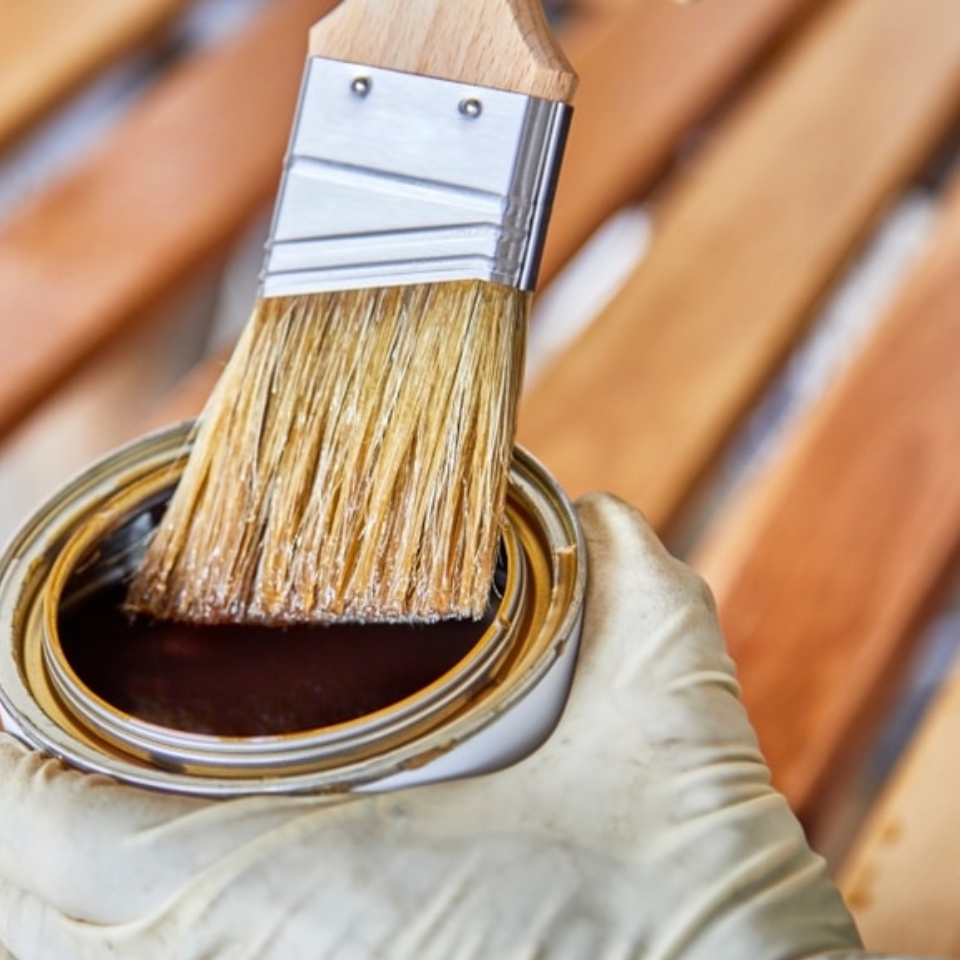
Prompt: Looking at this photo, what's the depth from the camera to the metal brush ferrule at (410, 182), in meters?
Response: The depth is 0.381m.

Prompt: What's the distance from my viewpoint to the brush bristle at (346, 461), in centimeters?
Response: Depth: 39.9cm.

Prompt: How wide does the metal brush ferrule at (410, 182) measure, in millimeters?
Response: I'd say 47mm.

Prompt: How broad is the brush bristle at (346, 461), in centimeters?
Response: Around 6.2cm, I'd say.

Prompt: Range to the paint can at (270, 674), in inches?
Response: It's about 15.6in away.

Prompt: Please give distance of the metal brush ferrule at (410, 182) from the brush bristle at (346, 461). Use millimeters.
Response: Somewhere around 49mm.

